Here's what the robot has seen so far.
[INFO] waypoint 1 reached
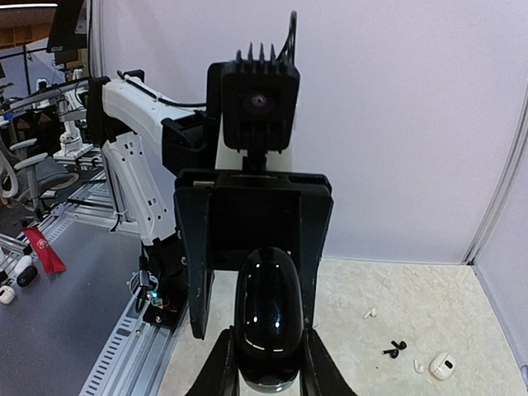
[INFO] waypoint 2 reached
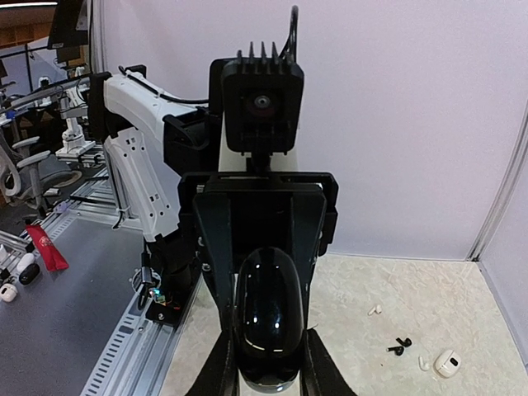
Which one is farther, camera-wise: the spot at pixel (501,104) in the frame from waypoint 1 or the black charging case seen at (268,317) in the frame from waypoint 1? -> The spot at pixel (501,104) in the frame from waypoint 1.
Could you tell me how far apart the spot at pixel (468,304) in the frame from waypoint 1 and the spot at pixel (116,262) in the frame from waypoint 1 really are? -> Roughly 84.8 centimetres.
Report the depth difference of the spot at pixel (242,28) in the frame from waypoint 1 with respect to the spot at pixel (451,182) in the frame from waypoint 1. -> Roughly -9.9 centimetres.
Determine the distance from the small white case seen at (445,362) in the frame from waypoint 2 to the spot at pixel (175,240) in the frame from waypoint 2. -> Roughly 52.7 centimetres.
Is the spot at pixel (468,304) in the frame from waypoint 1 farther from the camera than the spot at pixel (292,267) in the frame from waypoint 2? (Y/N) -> Y.
